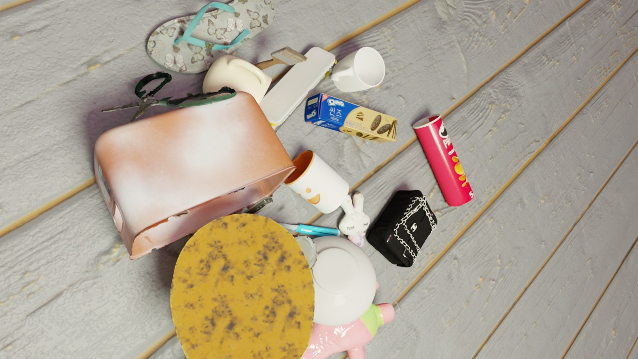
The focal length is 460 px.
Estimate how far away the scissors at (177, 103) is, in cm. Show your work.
Edge pixels: (101, 111), (235, 91)
Actual span across the view ~ 20.6 cm
Apparent span = sqrt((235 - 101)**2 + (111 - 91)**2) = 135 px
Distance = focal length * actual span / apparent span = 460 * 20.6 / 135 = 70.2 cm
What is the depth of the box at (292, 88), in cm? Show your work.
Edge pixels: (327, 51), (266, 117)
Actual span across the view ~ 17.8 cm
Apparent span = sqrt((327 - 266)**2 + (117 - 51)**2) = 90 px
Distance = focal length * actual span / apparent span = 460 * 17.8 / 90 = 91.0 cm
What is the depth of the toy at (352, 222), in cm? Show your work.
Edge pixels: (359, 192), (352, 241)
Actual span across the view ~ 10.6 cm
Apparent span = sqrt((359 - 352)**2 + (241 - 192)**2) = 49 px
Distance = focal length * actual span / apparent span = 460 * 10.6 / 49 = 99.5 cm
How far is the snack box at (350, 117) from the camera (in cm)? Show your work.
Edge pixels: (305, 105), (396, 131)
Actual span across the view ~ 20.0 cm
Apparent span = sqrt((396 - 305)**2 + (131 - 105)**2) = 95 px
Distance = focal length * actual span / apparent span = 460 * 20.0 / 95 = 96.8 cm
